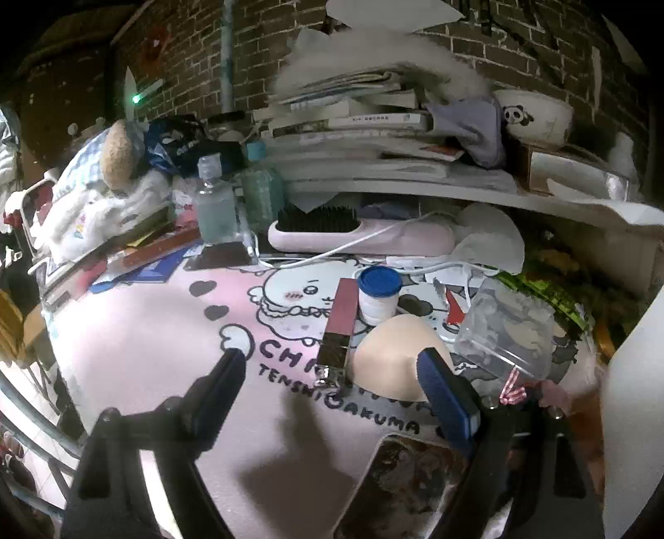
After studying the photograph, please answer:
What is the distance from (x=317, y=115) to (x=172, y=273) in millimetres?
270

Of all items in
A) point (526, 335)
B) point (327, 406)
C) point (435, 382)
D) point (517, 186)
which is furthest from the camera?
point (517, 186)

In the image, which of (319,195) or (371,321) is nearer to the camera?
(371,321)

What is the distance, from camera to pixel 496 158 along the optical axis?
23.2 cm

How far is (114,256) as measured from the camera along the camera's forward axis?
238mm

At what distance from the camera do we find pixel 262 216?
29.0cm

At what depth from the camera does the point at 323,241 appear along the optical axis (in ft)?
0.810

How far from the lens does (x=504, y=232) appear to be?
22.1cm

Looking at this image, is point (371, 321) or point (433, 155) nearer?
point (371, 321)

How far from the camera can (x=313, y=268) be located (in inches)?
9.62

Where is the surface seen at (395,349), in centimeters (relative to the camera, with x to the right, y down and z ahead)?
(3.8, 4.1, 14.5)

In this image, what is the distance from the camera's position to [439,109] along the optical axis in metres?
0.228

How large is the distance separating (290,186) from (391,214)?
0.120 metres

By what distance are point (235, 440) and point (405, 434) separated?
3.67 inches

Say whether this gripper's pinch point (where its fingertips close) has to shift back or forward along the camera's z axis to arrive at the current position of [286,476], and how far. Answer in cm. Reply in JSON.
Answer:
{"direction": "back", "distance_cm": 3.0}

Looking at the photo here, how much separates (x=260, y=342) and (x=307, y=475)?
0.097 metres

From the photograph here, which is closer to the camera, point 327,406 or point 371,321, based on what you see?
point 327,406

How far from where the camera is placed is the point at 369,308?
6.77 inches

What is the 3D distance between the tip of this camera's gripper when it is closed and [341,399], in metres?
0.033

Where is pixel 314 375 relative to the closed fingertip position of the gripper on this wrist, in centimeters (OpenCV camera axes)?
(-1.2, 2.2, 2.1)

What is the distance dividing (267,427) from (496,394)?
0.469 feet

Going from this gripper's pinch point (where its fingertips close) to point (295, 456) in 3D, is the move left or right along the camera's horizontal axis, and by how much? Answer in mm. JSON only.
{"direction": "left", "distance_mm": 20}

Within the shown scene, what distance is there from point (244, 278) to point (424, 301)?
0.540ft

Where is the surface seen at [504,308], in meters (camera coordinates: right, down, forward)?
(0.155, 0.024, 0.190)

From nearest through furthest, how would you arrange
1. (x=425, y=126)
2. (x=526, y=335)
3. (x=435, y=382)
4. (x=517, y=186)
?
(x=435, y=382)
(x=526, y=335)
(x=517, y=186)
(x=425, y=126)

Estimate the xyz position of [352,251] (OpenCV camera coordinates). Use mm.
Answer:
(20, -30, 254)

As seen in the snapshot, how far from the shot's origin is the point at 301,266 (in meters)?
0.247
